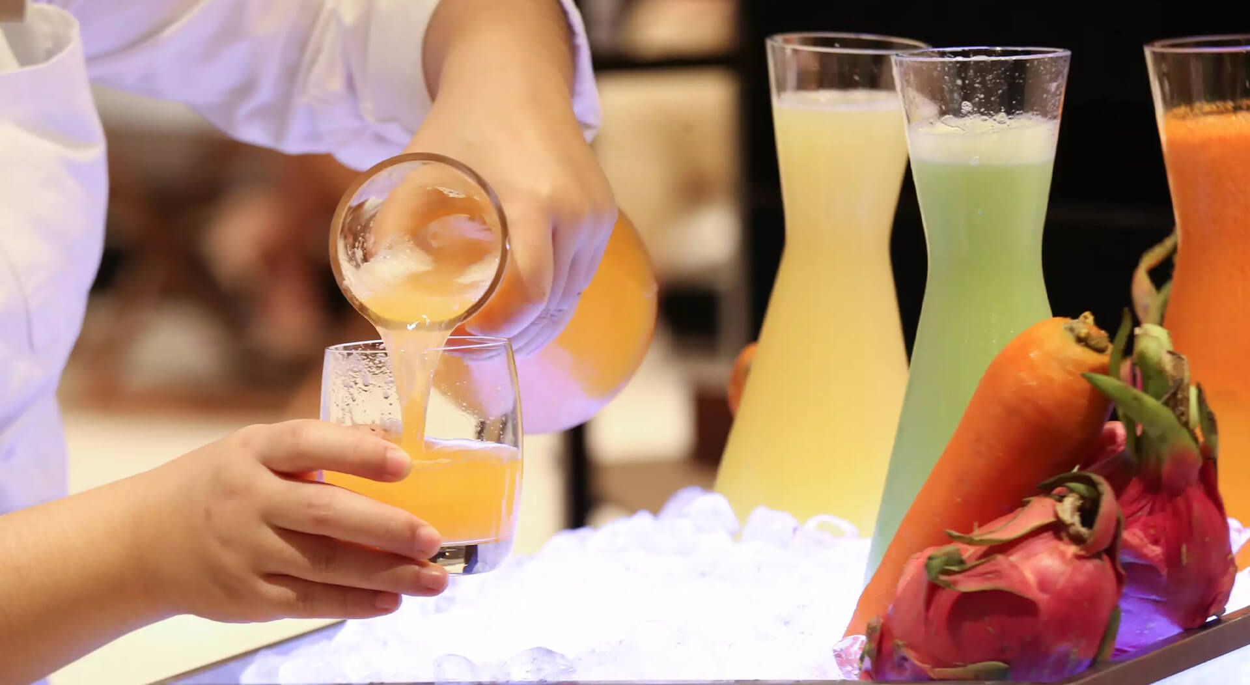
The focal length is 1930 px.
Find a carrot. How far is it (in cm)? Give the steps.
Location: (1004, 443)
Edges: (846, 633), (1099, 330)
Size in pixels = √((1099 - 846)² + (633 - 330)²) = 395 px
Real size ≈ 15.8 cm
Depth = focal length × real size / size in pixels = 1930 × 15.8 / 395 = 77.2 cm
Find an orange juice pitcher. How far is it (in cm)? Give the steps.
Location: (547, 368)
Edges: (350, 187), (635, 370)
Size in pixels = √((635 - 350)² + (370 - 187)²) = 339 px
Real size ≈ 17.0 cm
Depth = focal length × real size / size in pixels = 1930 × 17.0 / 339 = 96.8 cm
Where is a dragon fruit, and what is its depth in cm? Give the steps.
Location: (1164, 495)
Edges: (1152, 325), (1174, 633)
Size in pixels = √((1174 - 1152)² + (633 - 325)²) = 309 px
Real size ≈ 11.8 cm
Depth = focal length × real size / size in pixels = 1930 × 11.8 / 309 = 73.7 cm
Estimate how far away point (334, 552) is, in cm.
76.2
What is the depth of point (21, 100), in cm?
104.8
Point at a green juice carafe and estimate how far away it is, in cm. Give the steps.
Location: (969, 235)
Edges: (868, 576), (1002, 51)
Size in pixels = √((1002 - 868)² + (576 - 51)²) = 542 px
Real size ≈ 24.5 cm
Depth = focal length × real size / size in pixels = 1930 × 24.5 / 542 = 87.2 cm
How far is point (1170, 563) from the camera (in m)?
0.737
